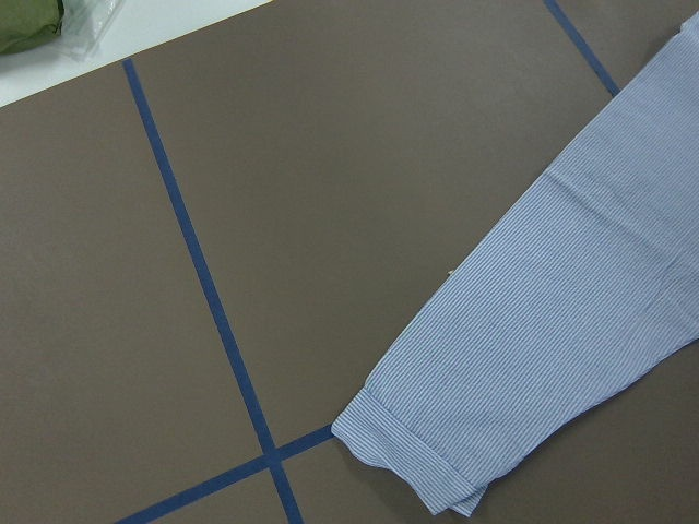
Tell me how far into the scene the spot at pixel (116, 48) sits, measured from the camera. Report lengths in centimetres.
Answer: Roughly 60.7 cm from the viewpoint.
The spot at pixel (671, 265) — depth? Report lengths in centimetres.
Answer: Close to 41.1 cm.
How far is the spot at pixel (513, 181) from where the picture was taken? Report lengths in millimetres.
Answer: About 441 mm.
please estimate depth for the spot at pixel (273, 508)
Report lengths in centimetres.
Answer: Looks like 37.3 cm.
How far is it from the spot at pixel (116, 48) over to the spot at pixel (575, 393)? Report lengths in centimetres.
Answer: I get 61.6 cm.
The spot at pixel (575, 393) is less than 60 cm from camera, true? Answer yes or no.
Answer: Yes.
